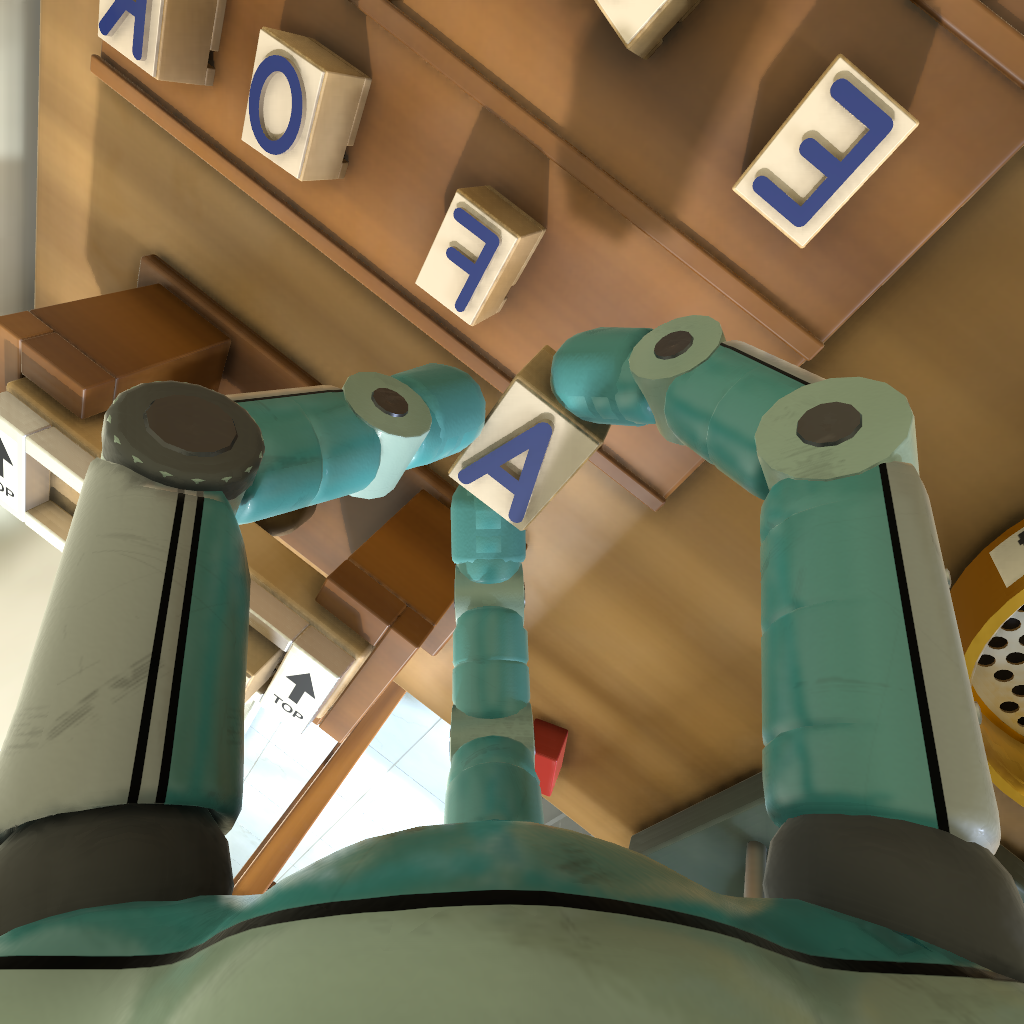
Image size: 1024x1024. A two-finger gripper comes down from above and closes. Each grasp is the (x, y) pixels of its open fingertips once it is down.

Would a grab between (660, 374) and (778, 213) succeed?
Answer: No

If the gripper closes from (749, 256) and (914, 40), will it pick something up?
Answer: Yes

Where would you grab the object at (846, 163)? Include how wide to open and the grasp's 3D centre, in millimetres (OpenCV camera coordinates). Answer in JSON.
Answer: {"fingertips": [[746, 94], [887, 217]], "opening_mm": 45, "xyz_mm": [73, -85, 144]}

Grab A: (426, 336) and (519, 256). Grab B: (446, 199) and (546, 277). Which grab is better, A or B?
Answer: B

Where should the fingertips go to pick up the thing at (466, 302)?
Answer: [[430, 207], [547, 297]]

